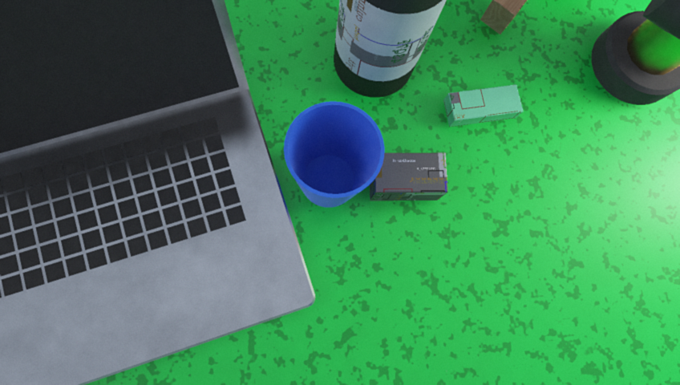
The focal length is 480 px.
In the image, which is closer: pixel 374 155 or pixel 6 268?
pixel 374 155

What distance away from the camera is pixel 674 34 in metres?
0.446

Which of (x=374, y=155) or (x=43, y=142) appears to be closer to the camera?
(x=374, y=155)

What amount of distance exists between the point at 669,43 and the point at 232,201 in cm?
44.7

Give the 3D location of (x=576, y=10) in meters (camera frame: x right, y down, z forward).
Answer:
(0.274, -0.211, 0.558)

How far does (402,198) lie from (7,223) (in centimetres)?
37.6

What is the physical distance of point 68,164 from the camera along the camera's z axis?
18.33 inches

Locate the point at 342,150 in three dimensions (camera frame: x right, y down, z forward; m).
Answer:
(0.003, -0.042, 0.477)

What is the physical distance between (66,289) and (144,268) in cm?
7.1

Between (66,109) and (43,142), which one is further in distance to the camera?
(43,142)

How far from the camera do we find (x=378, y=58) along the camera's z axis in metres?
0.434

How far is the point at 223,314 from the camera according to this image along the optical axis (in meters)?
0.446

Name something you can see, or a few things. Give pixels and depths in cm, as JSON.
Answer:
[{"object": "laptop", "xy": [131, 189], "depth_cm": 46.4}, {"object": "cup", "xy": [333, 151], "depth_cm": 48.7}, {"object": "box", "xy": [410, 177], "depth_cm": 45.7}]

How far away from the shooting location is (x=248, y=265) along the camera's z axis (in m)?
0.457

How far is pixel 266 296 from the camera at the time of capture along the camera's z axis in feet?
1.484

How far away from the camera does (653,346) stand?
0.479m

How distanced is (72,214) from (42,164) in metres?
0.059

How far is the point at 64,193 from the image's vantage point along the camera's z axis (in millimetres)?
459
